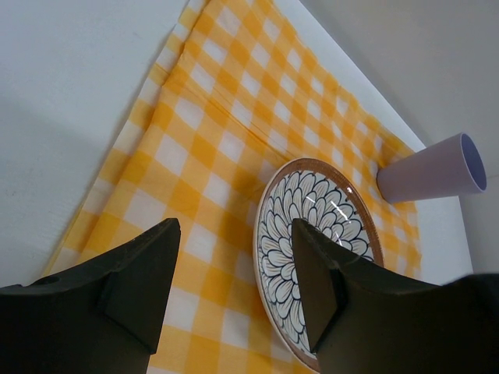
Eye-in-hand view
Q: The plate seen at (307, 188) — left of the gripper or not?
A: no
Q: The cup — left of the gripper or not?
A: no
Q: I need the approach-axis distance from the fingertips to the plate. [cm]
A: around 13.3cm
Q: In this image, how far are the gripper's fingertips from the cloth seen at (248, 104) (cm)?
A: around 20.5cm
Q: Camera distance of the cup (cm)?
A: around 40.7cm
